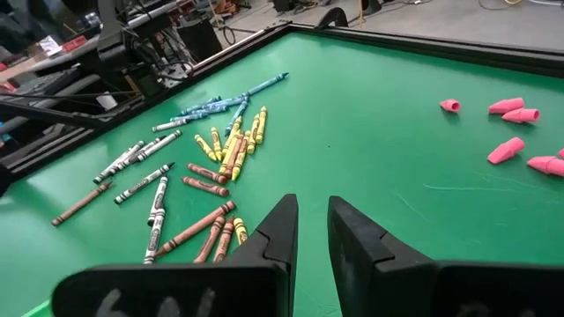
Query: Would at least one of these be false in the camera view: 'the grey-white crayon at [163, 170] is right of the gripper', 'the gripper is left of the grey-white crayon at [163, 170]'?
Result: yes
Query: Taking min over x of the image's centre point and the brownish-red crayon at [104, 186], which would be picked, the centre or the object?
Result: the object
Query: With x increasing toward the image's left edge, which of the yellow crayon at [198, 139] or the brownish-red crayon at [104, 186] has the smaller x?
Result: the yellow crayon
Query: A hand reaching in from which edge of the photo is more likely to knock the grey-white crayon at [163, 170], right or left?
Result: left
